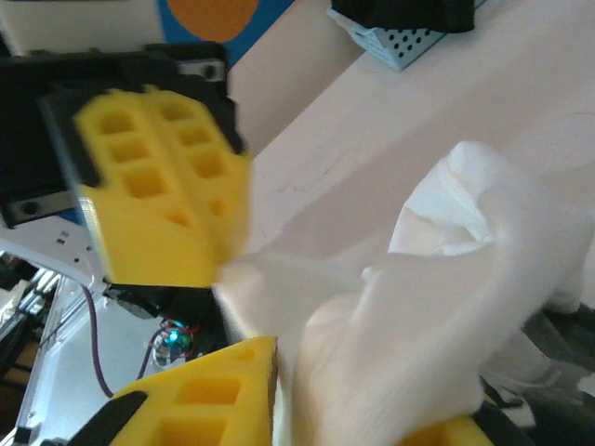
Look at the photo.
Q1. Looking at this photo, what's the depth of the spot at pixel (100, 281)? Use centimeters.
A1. 43 centimeters.

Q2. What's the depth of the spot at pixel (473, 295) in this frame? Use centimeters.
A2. 7 centimeters.

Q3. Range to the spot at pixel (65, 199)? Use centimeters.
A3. 15 centimeters.

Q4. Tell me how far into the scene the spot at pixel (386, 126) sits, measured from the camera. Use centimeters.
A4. 50 centimeters.

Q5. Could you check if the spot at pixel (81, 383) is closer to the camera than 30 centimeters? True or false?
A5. False.

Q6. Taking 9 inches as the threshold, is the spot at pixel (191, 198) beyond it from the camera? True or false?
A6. False.

